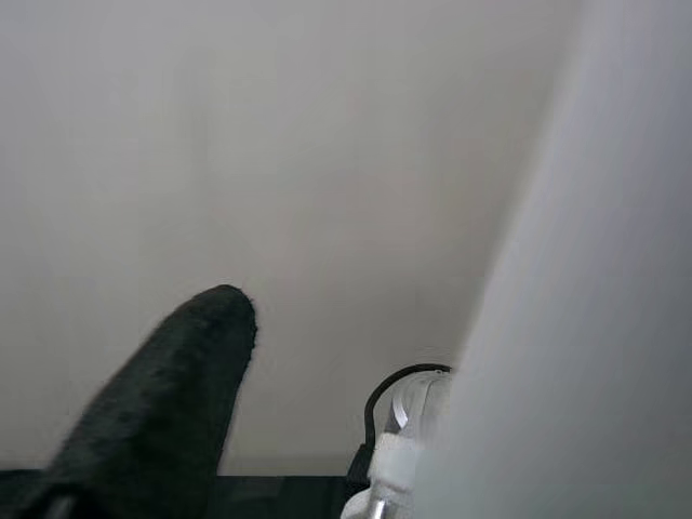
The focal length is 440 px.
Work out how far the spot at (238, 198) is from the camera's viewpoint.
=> Approximately 47 centimetres
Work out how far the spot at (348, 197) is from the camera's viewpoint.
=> Approximately 46 centimetres
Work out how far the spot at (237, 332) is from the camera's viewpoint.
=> Approximately 9 centimetres
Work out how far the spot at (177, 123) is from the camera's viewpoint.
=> Approximately 45 centimetres
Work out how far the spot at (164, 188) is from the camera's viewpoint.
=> Approximately 47 centimetres
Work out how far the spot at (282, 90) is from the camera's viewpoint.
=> Approximately 43 centimetres
